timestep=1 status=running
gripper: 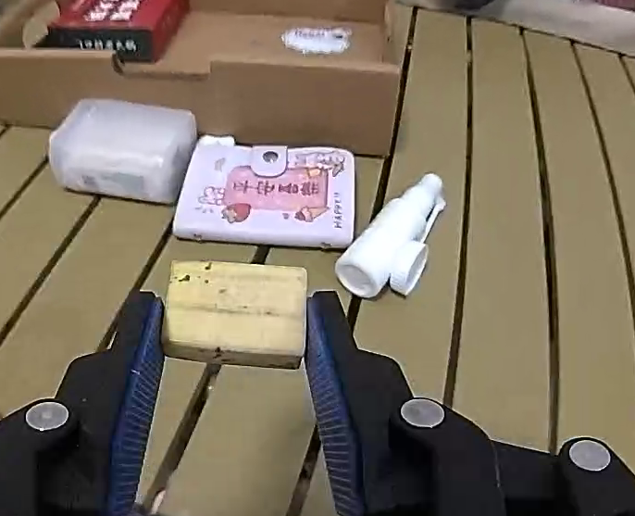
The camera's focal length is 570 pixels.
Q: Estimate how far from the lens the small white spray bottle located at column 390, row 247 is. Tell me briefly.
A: Estimated at 12.2 inches.
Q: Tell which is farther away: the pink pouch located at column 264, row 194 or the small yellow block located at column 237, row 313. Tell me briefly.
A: It would be the pink pouch.
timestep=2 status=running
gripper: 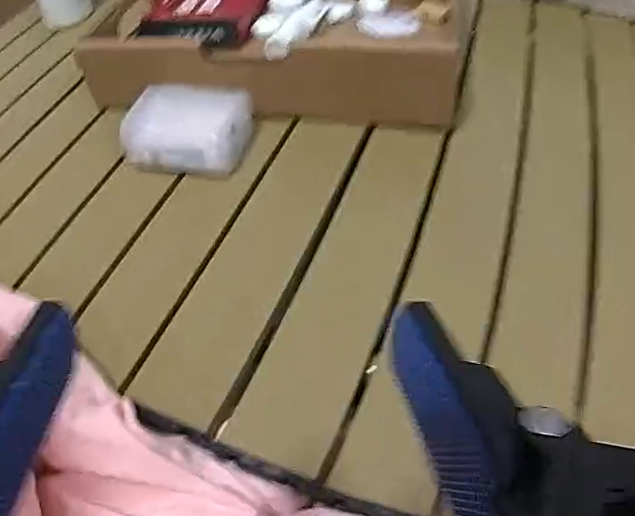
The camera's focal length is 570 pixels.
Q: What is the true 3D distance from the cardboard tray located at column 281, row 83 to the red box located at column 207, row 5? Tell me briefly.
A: Looks like 7.0 inches.
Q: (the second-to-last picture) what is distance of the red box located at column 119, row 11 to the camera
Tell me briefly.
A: 18.0 inches, roughly.
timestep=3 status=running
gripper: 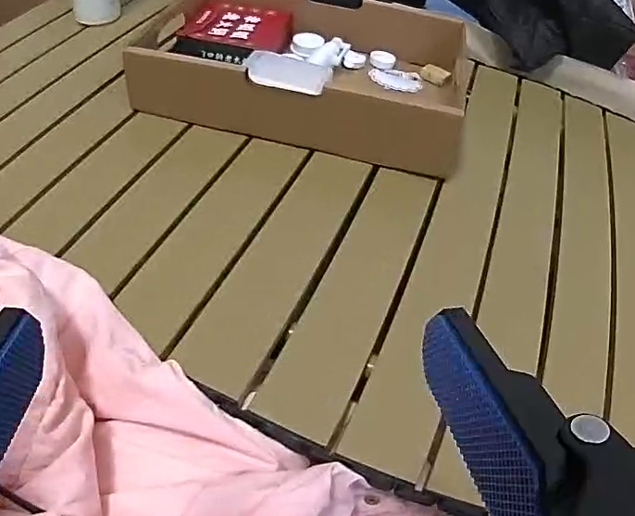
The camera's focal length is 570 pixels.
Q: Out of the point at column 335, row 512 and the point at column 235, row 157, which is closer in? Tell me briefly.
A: Pretty sure it's the point at column 335, row 512.
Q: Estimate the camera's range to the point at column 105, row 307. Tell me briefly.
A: The point at column 105, row 307 sits about 13.3 inches away.
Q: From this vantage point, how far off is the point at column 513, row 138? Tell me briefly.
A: That's 22.5 inches.
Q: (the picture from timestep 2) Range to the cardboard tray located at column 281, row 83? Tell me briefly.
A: Somewhere near 16.0 inches.
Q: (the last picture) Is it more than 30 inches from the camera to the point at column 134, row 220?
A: no
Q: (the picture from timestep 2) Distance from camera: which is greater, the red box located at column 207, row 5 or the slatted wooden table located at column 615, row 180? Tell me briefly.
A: The red box lies farther out.
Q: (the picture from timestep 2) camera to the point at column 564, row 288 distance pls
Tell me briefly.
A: The depth is 12.8 inches.
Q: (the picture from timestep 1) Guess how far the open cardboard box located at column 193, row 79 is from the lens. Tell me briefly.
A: Looks like 13.8 inches.
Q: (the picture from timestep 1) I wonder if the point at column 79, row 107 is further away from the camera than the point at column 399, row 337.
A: yes
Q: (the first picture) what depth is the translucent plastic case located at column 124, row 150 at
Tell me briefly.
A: Its depth is about 13.1 inches.
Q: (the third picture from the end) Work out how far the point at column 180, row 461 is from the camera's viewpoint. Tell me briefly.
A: The point at column 180, row 461 sits about 9.8 inches away.
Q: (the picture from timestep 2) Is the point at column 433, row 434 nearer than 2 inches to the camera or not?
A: no
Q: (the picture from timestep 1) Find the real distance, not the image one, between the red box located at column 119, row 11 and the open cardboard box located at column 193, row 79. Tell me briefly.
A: 7.0 inches
